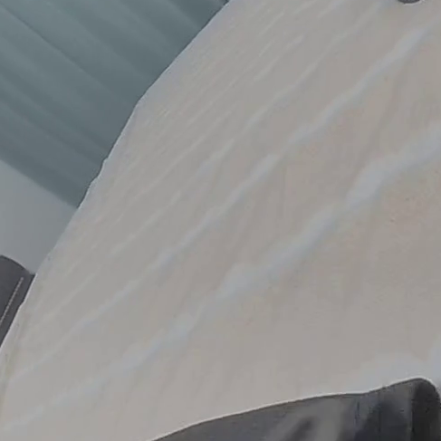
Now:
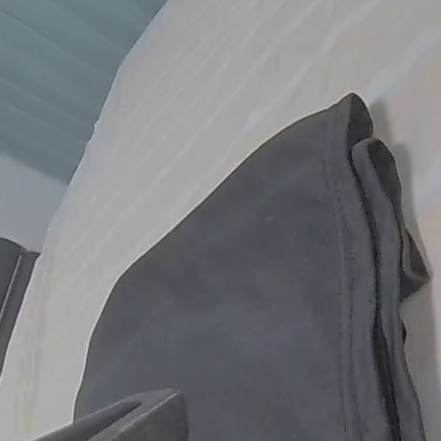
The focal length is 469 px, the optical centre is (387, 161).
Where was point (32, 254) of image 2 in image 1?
[30, 278]
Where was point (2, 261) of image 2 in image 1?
[1, 281]
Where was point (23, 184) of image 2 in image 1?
[33, 203]
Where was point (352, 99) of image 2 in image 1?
[413, 416]
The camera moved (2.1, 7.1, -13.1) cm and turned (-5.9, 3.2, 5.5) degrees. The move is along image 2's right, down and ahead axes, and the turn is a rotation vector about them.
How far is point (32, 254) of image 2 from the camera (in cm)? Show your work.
In image 1: (30, 278)
Lens distortion: too large to triangulate
Estimated depth ≈ 205.6 cm
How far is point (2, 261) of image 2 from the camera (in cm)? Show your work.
In image 1: (1, 281)
Lens distortion: too large to triangulate
Estimated depth ≈ 193.9 cm
